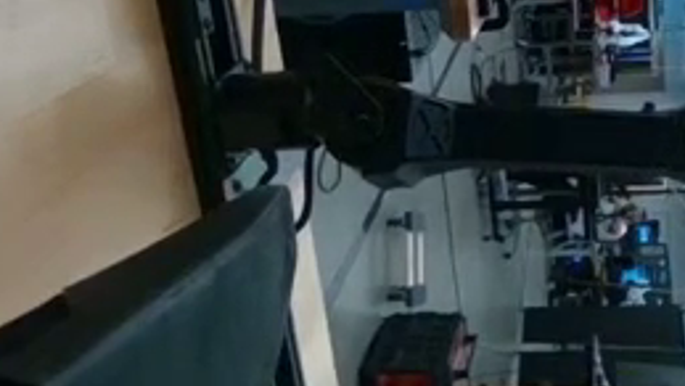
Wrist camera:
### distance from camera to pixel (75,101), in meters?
It's roughly 0.494 meters from the lens.

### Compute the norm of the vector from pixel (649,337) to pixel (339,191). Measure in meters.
They're about 1.891 meters apart.

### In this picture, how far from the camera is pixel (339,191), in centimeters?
349.6 centimeters, roughly.

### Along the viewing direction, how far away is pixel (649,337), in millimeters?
It's about 4279 millimeters away.

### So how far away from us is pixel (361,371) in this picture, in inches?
Its depth is about 146.2 inches.

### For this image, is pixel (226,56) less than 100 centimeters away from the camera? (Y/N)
Y.

